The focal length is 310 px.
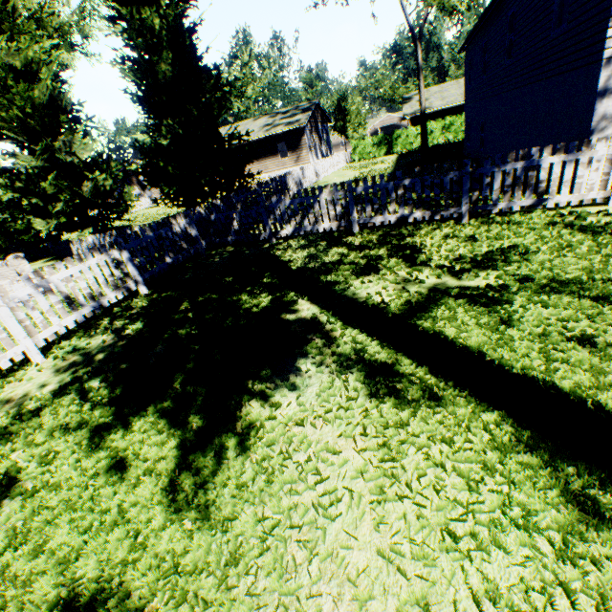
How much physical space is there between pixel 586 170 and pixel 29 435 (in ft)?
37.6

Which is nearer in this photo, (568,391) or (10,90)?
(568,391)

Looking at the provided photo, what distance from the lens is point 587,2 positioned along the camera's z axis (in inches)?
259

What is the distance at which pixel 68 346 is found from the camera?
231 inches

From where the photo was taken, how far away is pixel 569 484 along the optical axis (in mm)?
2004

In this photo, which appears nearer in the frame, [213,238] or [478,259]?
[478,259]

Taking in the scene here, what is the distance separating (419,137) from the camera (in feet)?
92.7

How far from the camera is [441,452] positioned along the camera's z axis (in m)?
2.37

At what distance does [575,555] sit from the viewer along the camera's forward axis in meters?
1.70

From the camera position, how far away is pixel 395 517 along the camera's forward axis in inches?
81.8

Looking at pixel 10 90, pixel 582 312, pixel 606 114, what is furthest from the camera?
pixel 10 90

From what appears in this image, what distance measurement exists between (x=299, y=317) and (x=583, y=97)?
27.3 feet

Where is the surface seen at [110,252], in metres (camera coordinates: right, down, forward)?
(-4.40, -1.19, 6.88)

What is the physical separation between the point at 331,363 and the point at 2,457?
379 centimetres

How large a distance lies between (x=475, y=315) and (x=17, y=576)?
491 cm

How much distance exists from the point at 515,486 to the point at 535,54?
42.2 feet

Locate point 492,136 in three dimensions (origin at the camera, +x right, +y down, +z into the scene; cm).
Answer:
(915, -831, 1498)

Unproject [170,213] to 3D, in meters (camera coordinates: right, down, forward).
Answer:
(-11.64, -7.93, 26.31)

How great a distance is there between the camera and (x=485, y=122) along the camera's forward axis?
16.4m

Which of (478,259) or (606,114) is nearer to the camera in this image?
(478,259)

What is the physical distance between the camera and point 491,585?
1.65 meters

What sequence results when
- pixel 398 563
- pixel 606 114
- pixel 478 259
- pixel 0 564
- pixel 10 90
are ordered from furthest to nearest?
1. pixel 10 90
2. pixel 606 114
3. pixel 478 259
4. pixel 0 564
5. pixel 398 563

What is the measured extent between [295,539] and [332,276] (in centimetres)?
445
